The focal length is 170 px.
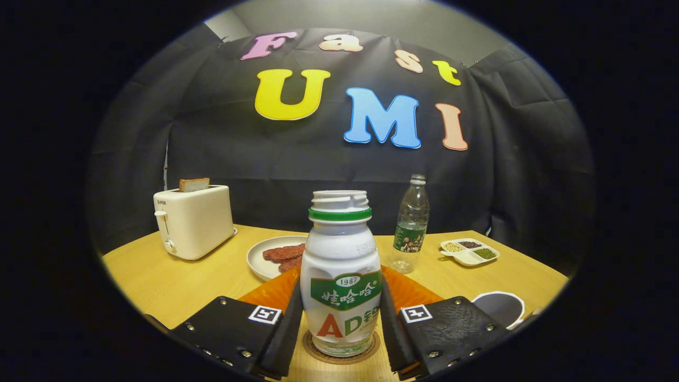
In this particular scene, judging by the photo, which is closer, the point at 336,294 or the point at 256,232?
the point at 336,294

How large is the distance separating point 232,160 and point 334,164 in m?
0.40

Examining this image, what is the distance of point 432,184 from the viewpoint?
2.438 feet

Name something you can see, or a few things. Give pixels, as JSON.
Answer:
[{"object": "round coaster", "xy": [342, 359]}, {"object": "toaster", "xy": [193, 221]}, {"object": "clear water bottle", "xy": [411, 225]}]

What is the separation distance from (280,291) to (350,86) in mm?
830

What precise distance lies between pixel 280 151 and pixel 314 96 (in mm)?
301

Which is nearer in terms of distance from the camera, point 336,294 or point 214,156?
point 336,294

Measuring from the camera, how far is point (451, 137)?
74.4cm

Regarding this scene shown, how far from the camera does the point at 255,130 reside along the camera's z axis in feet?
1.94

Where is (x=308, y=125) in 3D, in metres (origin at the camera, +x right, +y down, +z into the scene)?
(-0.123, -0.291, 0.627)

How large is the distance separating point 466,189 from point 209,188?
114.1 centimetres

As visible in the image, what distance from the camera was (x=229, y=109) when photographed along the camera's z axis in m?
0.55

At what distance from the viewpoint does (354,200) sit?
10.0 centimetres

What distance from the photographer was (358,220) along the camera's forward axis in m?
0.10

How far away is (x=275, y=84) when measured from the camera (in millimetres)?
579

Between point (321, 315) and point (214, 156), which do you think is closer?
point (321, 315)

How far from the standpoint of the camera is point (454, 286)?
0.22 metres

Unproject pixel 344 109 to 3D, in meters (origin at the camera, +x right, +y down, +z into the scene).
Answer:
(0.017, -0.388, 0.649)
